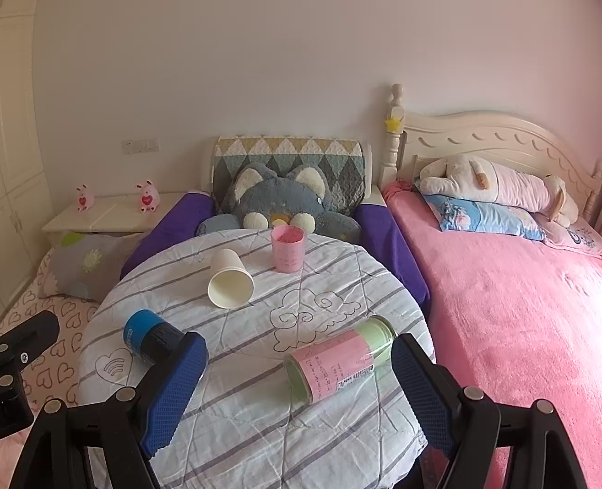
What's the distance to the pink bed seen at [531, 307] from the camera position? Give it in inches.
~25 inches
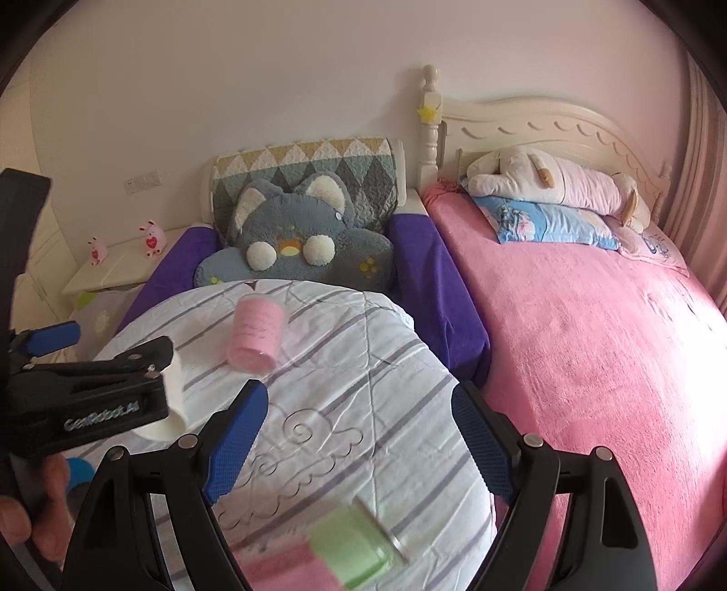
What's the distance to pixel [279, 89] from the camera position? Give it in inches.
~31 inches
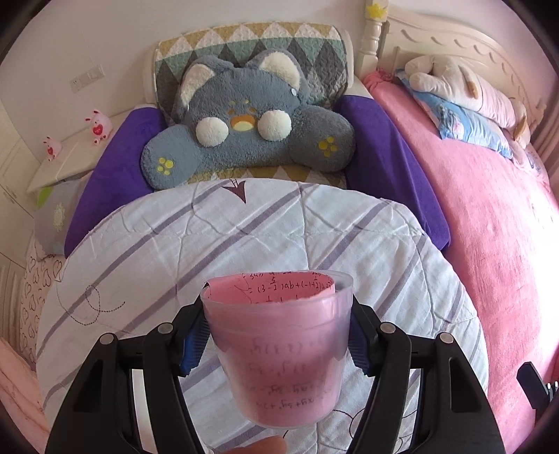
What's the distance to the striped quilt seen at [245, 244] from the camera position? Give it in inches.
~7 inches
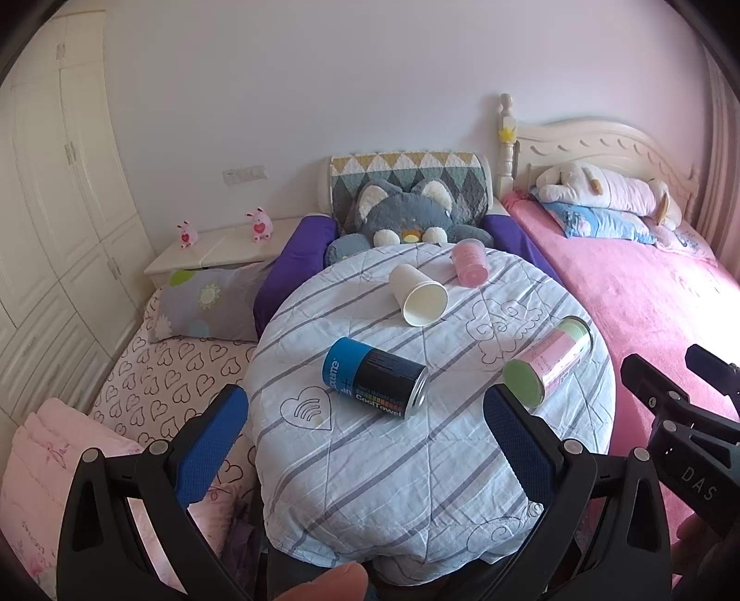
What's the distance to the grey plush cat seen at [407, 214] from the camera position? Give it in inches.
~40 inches
